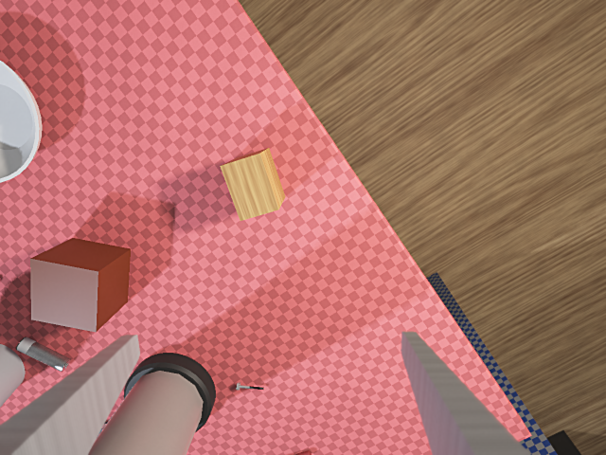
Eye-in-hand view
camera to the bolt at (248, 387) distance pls roughly 41.4 centimeters
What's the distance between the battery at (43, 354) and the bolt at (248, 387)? roughly 20.9 centimeters
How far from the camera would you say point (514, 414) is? roughly 40.9 centimeters
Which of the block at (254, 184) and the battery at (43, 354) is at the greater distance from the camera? the battery
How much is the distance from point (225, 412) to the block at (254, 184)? roughly 26.1 centimeters
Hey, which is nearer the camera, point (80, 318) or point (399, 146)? point (80, 318)
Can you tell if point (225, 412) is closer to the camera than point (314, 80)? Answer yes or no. yes
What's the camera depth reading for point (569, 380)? roughly 122.2 centimeters
